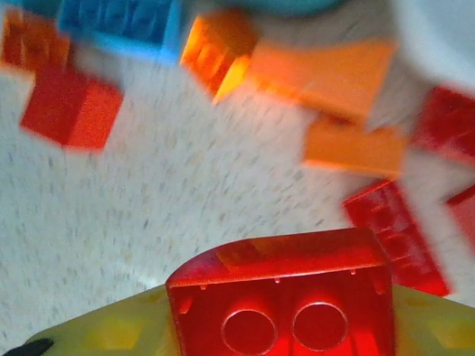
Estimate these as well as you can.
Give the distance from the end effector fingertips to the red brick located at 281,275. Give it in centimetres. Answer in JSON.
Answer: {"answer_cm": 2.7}
